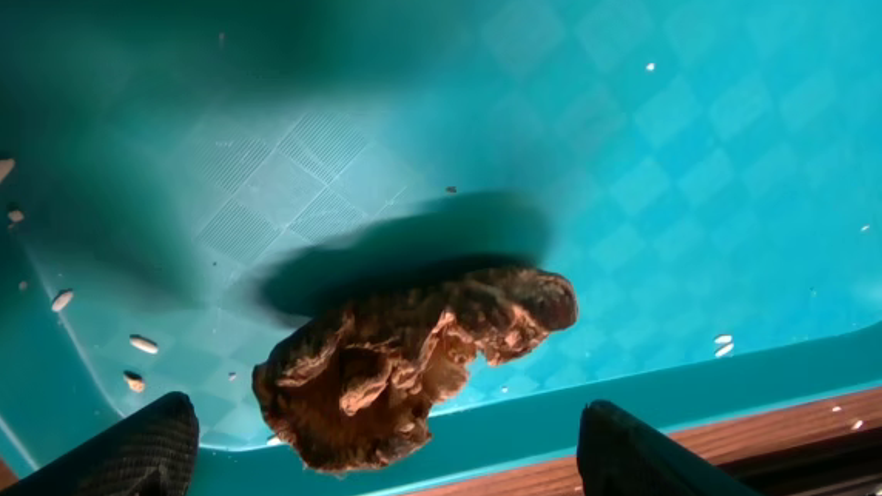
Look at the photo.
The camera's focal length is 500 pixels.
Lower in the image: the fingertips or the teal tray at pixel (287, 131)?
the fingertips
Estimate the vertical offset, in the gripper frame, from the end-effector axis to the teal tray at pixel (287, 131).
5.1 centimetres up
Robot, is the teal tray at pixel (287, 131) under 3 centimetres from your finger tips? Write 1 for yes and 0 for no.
0
